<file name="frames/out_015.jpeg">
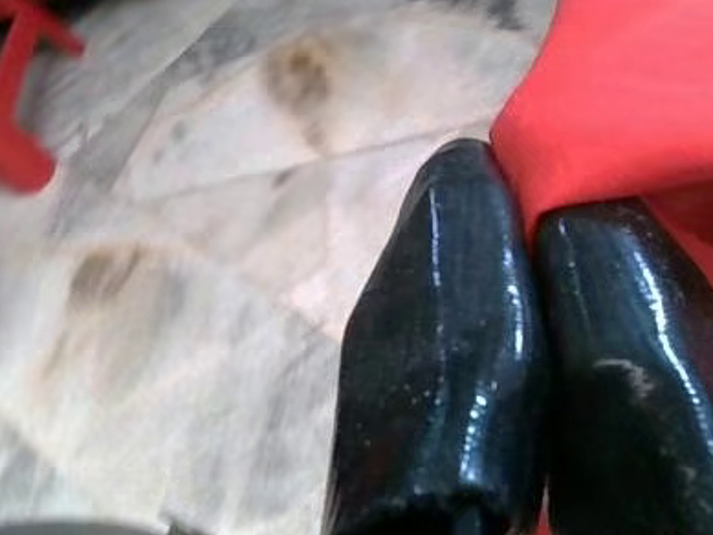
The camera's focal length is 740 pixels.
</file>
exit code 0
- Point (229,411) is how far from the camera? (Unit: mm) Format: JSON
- {"value_mm": 888}
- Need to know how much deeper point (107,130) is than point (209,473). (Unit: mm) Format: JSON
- {"value_mm": 322}
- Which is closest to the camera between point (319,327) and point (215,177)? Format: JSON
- {"value": "point (319,327)"}
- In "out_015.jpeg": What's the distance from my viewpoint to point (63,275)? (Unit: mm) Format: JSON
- {"value_mm": 1077}
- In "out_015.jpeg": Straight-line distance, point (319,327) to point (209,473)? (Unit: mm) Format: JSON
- {"value_mm": 197}
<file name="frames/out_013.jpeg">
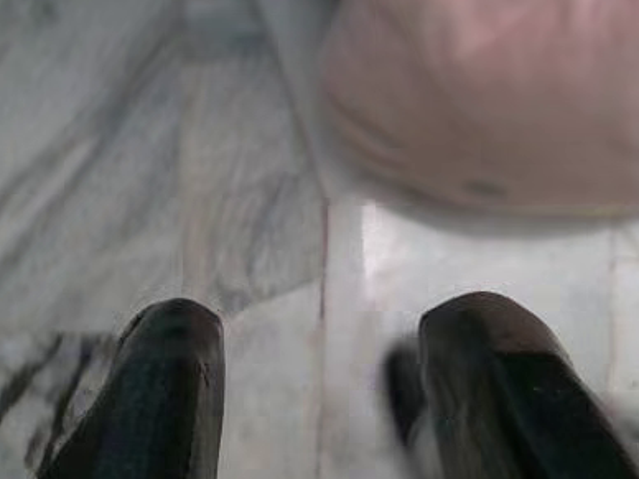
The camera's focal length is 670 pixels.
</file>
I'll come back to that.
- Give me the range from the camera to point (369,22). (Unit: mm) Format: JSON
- {"value_mm": 381}
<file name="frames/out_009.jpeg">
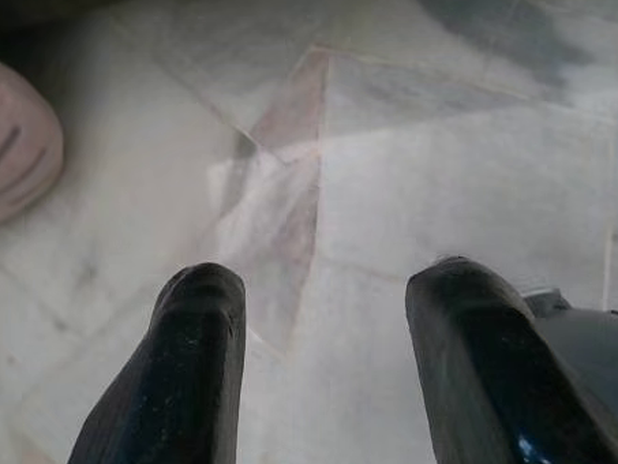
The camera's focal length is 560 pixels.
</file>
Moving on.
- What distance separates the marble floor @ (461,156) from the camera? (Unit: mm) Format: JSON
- {"value_mm": 624}
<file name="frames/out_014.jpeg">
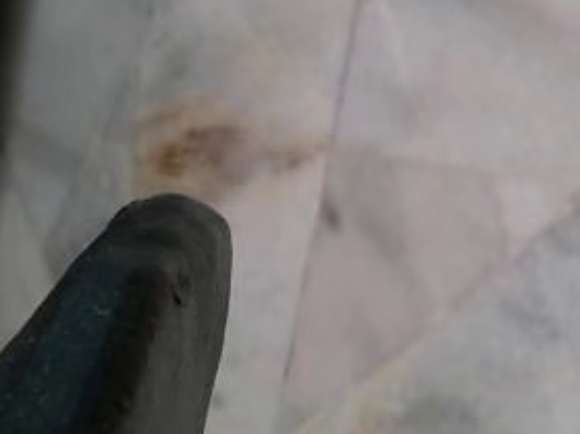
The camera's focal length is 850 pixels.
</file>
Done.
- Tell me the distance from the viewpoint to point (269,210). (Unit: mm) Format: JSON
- {"value_mm": 829}
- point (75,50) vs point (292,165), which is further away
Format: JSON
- {"value": "point (75,50)"}
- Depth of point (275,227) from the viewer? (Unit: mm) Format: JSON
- {"value_mm": 824}
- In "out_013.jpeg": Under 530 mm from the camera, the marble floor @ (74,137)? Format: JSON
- {"value": false}
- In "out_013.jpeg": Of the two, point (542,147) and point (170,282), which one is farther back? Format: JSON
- {"value": "point (170,282)"}
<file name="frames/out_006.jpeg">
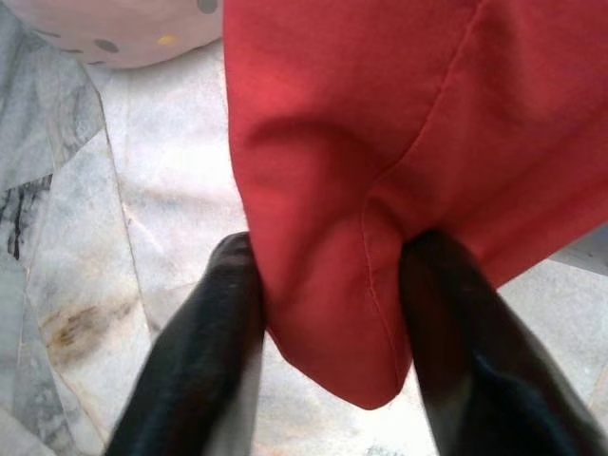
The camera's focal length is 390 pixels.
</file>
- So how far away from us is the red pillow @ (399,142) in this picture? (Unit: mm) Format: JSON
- {"value_mm": 68}
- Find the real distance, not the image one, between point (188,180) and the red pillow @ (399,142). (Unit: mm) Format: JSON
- {"value_mm": 713}
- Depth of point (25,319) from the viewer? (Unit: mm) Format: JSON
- {"value_mm": 823}
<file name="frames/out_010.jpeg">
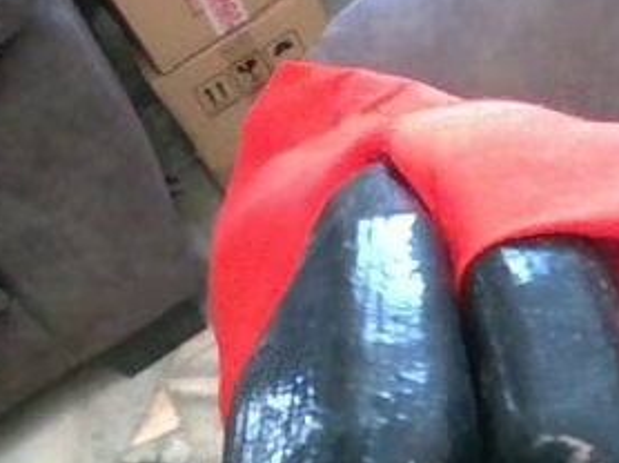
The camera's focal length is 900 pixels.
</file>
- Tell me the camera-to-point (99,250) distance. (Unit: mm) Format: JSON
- {"value_mm": 972}
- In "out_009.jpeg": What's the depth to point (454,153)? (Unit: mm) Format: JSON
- {"value_mm": 625}
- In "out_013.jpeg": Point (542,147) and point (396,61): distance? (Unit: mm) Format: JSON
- {"value_mm": 106}
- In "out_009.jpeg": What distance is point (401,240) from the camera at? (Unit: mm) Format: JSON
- {"value_mm": 627}
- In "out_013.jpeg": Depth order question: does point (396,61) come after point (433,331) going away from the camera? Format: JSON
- {"value": true}
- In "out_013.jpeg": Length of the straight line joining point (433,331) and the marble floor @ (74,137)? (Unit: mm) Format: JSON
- {"value_mm": 645}
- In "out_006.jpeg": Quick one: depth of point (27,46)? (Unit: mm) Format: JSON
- {"value_mm": 841}
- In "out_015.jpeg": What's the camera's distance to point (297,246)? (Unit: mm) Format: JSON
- {"value_mm": 956}
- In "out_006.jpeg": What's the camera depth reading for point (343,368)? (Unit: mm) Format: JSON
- {"value_mm": 89}
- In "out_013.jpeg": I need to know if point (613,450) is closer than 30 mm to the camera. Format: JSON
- {"value": false}
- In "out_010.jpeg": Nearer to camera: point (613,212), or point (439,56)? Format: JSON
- {"value": "point (613,212)"}
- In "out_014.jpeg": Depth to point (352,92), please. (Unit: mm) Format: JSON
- {"value_mm": 786}
